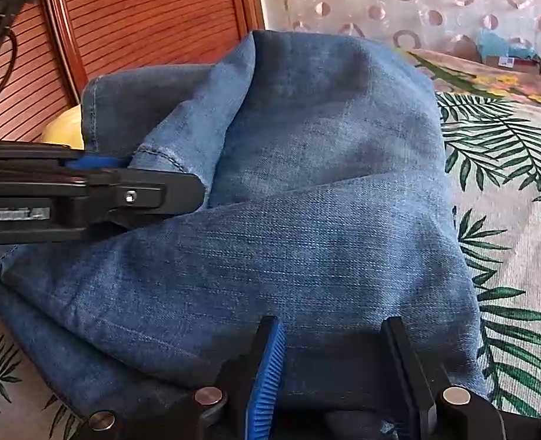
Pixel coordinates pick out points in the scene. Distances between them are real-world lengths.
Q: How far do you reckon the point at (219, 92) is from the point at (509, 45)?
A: I'd say 1873 millimeters.
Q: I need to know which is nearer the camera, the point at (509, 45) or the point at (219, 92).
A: It looks like the point at (219, 92) is nearer.
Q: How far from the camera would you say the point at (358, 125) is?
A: I'd estimate 177 millimeters.
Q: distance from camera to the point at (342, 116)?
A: Roughly 180 millimeters.
